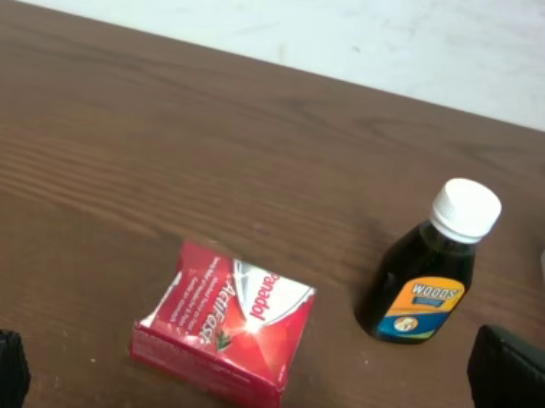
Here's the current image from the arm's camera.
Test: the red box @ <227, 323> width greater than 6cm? Yes.
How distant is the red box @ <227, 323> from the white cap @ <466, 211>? About 13.5cm.
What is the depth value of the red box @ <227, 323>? About 24.7cm.
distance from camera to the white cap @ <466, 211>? About 23.3cm.
